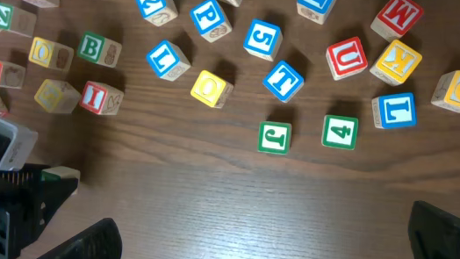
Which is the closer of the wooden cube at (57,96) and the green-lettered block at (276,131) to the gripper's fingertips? The green-lettered block
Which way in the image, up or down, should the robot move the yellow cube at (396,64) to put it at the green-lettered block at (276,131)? Down
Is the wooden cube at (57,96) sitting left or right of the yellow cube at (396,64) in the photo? Left
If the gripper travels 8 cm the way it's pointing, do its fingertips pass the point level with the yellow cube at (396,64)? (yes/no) No
